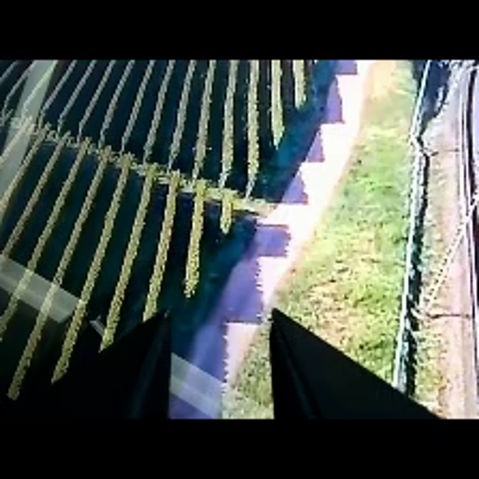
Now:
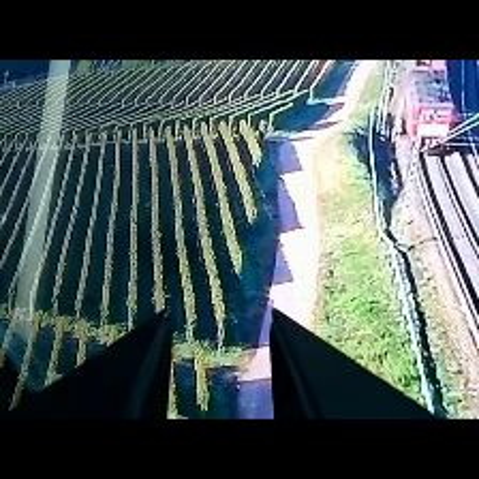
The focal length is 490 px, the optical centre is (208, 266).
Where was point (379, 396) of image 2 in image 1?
on the gripper
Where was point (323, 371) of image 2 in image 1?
on the gripper
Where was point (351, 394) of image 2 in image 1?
on the gripper
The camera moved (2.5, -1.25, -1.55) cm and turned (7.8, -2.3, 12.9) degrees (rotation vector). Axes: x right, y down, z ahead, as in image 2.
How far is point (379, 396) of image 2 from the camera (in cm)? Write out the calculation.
Match in image 1: it moves with the camera, so can't triangulate
Estimated depth: about 13.3 cm
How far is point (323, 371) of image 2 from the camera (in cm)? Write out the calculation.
Match in image 1: it moves with the camera, so can't triangulate
Estimated depth: about 15.0 cm
